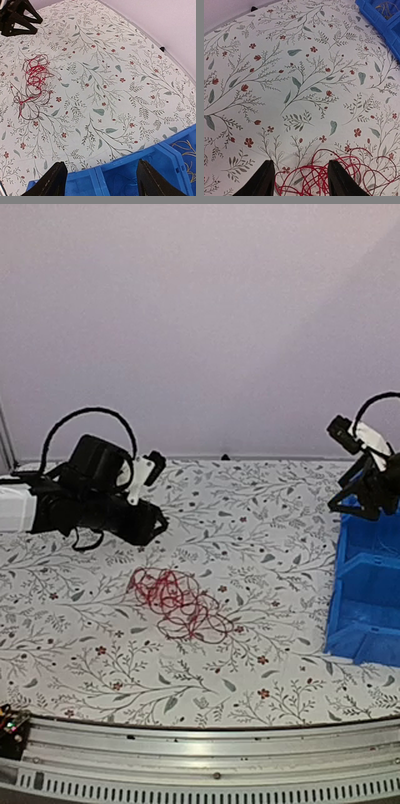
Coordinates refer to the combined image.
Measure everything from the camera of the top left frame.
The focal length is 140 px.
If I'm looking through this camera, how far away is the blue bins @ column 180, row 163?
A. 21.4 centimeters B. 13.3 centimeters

A

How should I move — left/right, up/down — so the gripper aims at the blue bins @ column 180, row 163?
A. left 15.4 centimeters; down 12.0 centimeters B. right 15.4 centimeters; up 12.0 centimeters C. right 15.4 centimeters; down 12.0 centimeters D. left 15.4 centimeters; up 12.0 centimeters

C

